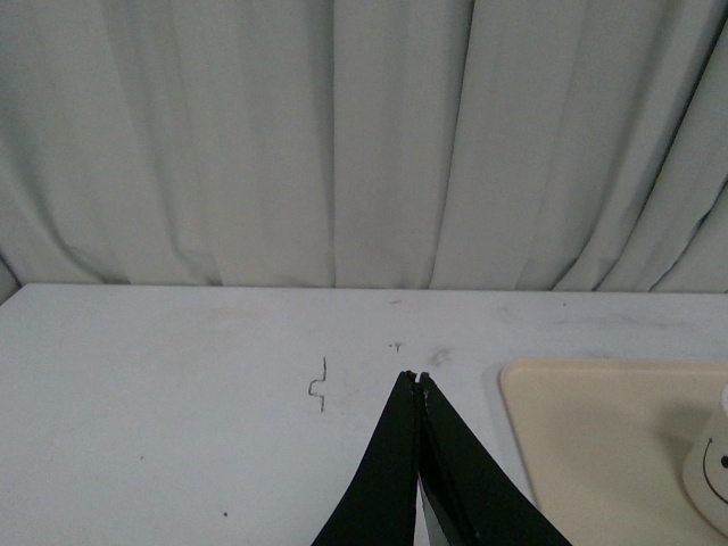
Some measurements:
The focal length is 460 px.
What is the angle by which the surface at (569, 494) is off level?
1 deg
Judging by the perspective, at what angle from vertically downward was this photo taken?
59 deg
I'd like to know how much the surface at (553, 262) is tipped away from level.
80 deg
